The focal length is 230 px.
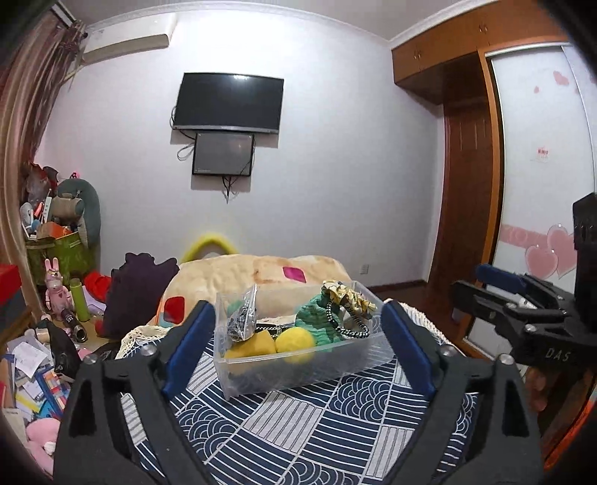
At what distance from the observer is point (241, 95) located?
1273 mm

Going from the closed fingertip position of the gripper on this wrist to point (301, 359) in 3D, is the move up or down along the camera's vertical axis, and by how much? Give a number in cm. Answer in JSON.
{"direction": "down", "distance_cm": 9.8}

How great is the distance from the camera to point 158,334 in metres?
0.329

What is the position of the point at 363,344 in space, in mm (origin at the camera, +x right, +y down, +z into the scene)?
(81, 129, 258)

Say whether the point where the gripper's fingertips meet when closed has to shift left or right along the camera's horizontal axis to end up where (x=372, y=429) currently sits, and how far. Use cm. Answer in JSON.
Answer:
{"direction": "right", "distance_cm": 8.4}

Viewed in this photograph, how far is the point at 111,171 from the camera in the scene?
1151 millimetres

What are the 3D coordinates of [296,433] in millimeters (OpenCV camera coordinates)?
(-3, 211, 186)

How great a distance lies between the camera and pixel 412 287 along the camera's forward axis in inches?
87.40

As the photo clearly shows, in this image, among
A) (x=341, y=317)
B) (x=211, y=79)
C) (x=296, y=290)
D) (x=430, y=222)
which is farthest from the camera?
(x=430, y=222)

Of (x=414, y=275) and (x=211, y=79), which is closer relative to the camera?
(x=211, y=79)

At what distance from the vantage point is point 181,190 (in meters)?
1.368

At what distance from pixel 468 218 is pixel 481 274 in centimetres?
205.9

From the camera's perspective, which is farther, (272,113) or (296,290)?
(272,113)

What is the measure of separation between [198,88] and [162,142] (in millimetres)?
434

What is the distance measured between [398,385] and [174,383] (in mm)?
296

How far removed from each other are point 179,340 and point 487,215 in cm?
219.0

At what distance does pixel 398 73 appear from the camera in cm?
156.2

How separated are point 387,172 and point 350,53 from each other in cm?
114.8

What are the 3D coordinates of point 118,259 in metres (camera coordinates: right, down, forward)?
(-1.335, 0.135, 1.304)

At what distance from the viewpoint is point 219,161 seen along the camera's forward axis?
1.339 meters

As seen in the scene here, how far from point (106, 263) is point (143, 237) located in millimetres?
418

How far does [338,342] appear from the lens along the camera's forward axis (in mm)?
249

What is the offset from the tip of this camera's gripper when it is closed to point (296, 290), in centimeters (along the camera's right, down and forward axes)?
(-0.3, 5.0, 25.8)

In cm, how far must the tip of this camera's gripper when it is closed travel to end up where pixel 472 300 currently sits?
11.1

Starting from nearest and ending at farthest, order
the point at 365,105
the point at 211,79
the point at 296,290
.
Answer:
1. the point at 296,290
2. the point at 211,79
3. the point at 365,105

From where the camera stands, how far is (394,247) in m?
2.030
